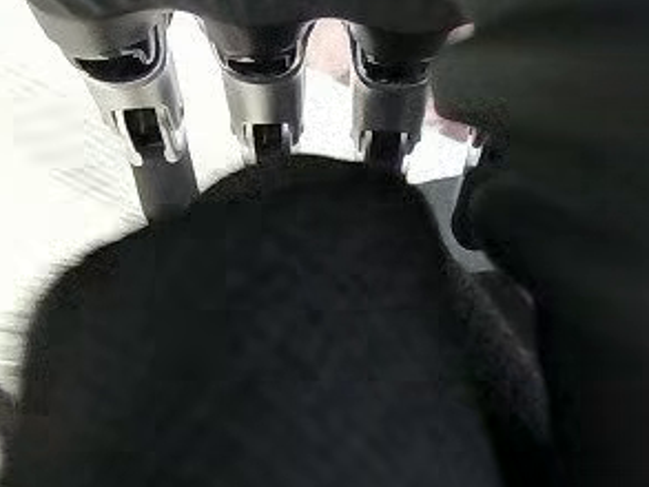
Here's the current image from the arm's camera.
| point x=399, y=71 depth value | 13.8 centimeters. |
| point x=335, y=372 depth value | 6.2 centimeters. |
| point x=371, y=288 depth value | 7.3 centimeters. |
